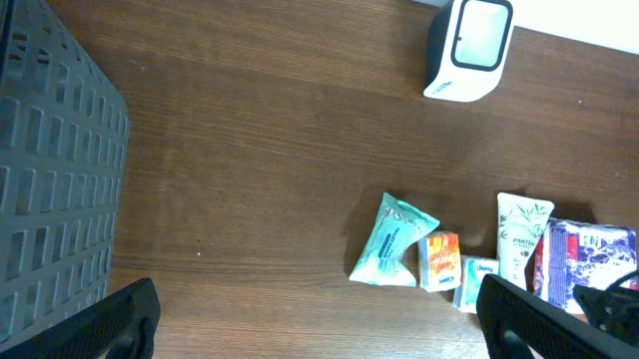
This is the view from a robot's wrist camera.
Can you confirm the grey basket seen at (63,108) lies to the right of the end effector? No
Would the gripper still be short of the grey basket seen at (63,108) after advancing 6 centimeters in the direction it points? Yes
